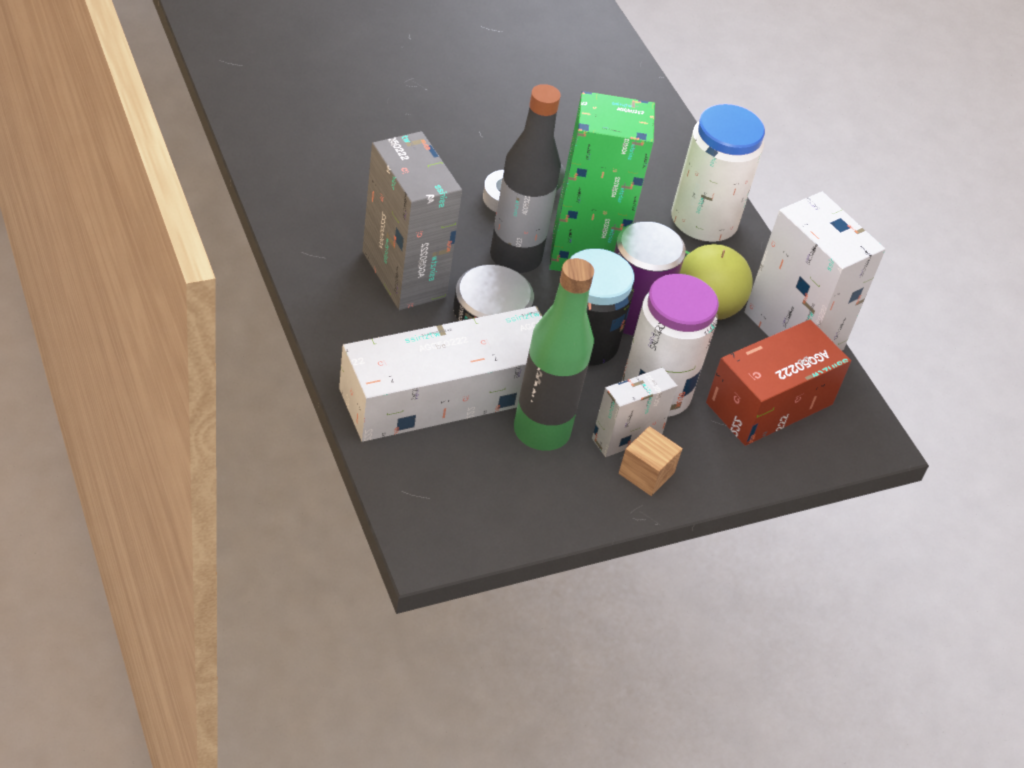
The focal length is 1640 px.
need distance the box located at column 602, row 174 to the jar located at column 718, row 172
0.16 m
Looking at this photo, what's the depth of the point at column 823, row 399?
1.74 m
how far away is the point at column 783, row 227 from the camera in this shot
1.73 m
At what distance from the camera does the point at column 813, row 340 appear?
1.72 m
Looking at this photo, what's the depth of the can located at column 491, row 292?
1.76 m
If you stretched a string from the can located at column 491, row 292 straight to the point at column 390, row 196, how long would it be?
0.15 m
